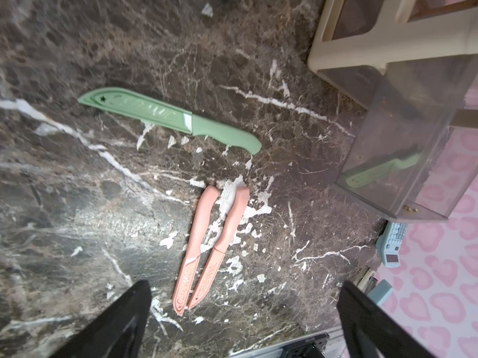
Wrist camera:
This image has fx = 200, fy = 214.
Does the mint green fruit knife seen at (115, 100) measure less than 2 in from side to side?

Yes.

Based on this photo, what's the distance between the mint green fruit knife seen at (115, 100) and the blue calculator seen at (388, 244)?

25.9 in.

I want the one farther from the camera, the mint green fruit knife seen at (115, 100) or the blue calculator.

The blue calculator.

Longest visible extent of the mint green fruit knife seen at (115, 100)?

6.3 in.

